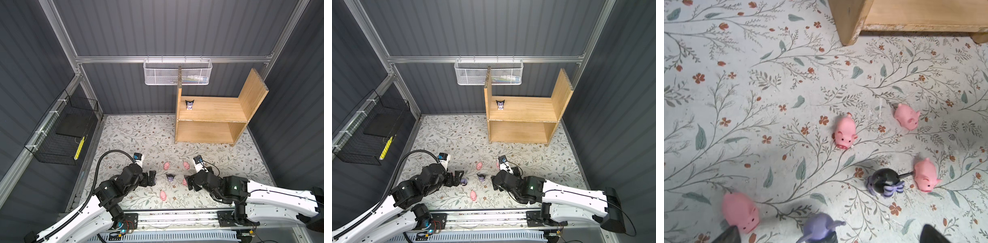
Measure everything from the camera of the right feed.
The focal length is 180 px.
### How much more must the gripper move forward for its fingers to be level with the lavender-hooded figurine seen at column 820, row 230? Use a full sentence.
Looking down the gripper's axis, the fingertips are behind the lavender-hooded figurine seen at column 820, row 230 by 6.9 cm.

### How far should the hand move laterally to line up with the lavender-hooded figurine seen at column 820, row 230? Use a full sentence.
The left/right displacement of the lavender-hooded figurine seen at column 820, row 230 relative to the tool tip is 0.8 cm left.

